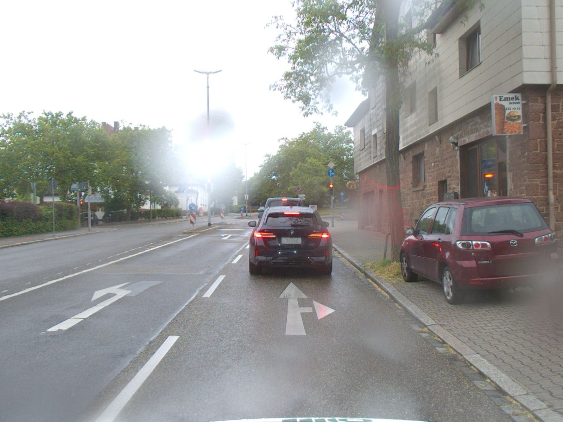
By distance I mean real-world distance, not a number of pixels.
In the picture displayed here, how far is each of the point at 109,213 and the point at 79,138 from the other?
335 inches

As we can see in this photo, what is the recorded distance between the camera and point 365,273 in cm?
1305

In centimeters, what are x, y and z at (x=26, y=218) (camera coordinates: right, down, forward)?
(-1460, 38, 3304)

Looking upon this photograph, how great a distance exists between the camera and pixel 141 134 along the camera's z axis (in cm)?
6425

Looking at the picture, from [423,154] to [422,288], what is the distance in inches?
494

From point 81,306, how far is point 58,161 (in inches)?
2187

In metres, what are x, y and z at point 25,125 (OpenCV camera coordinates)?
(-27.30, -8.68, 61.29)

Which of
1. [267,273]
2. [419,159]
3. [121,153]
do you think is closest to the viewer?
[267,273]

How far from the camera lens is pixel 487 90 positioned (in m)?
14.2

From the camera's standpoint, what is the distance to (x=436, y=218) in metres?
8.20

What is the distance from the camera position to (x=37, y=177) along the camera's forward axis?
2364 inches

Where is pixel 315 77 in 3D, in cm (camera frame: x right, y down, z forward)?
(93, -350, 1560)

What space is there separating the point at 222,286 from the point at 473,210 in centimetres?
504

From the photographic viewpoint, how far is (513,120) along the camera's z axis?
41.0 ft

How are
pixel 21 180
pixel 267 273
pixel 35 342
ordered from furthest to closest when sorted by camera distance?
pixel 21 180 → pixel 267 273 → pixel 35 342

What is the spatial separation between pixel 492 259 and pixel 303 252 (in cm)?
480

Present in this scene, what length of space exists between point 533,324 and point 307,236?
5.75 meters

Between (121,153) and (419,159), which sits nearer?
(419,159)

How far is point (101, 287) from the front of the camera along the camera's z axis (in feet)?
35.2

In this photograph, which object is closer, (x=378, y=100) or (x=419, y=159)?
(x=419, y=159)

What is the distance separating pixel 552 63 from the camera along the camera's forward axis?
1218 centimetres

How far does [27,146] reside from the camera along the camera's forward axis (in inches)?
2246

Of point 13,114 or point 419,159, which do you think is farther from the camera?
point 13,114
